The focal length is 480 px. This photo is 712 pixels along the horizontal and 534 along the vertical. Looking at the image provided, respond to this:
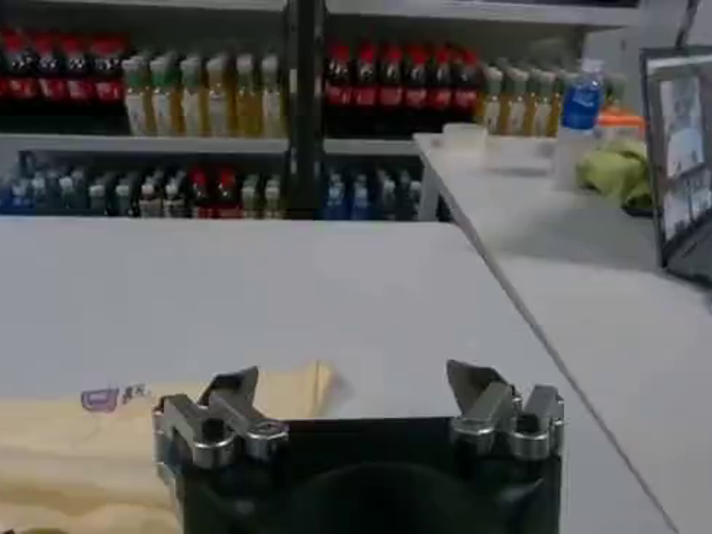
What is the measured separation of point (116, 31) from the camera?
144.3 cm

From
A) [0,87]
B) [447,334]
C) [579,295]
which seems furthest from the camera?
[0,87]

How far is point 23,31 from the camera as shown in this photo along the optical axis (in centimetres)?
140.1

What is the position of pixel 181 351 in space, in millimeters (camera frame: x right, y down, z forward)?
(-146, 71, 395)

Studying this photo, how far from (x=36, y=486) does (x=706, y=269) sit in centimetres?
67.9

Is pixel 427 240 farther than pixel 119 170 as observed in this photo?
No

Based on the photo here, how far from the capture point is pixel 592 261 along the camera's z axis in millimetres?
597

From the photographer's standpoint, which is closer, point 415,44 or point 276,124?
point 276,124

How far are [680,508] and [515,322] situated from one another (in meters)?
0.20

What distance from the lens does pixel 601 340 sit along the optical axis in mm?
445

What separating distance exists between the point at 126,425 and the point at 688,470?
377 millimetres

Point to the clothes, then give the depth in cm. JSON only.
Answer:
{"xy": [6, 441], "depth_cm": 30.3}

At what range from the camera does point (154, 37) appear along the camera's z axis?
4.828ft

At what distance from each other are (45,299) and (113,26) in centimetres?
131.9

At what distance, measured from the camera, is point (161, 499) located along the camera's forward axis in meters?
0.28

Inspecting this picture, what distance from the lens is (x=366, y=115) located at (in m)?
1.36

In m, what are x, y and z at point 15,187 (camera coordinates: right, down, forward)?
(-0.972, -0.225, 1.335)

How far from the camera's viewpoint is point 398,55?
132.1 cm
